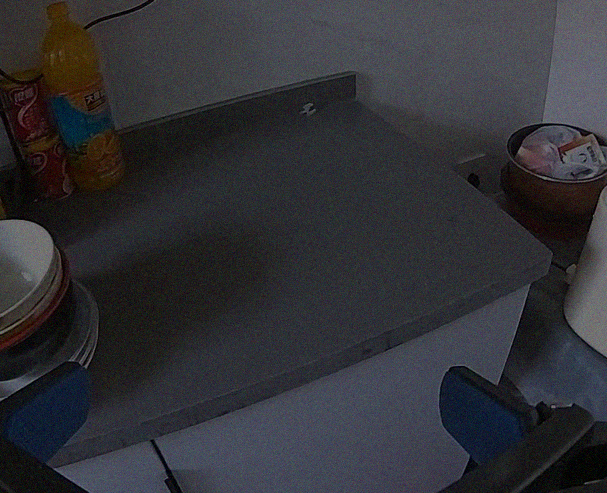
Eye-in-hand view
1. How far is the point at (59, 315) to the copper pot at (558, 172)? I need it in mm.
901 mm
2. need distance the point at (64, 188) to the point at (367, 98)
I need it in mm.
566 mm
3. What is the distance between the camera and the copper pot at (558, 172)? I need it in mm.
964 mm
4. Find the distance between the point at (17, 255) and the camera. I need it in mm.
497 mm
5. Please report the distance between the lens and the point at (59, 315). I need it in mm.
457 mm
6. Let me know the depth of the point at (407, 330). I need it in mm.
553 mm
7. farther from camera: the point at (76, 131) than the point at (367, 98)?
no
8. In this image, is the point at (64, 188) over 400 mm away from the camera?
yes
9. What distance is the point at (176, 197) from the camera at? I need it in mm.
743 mm
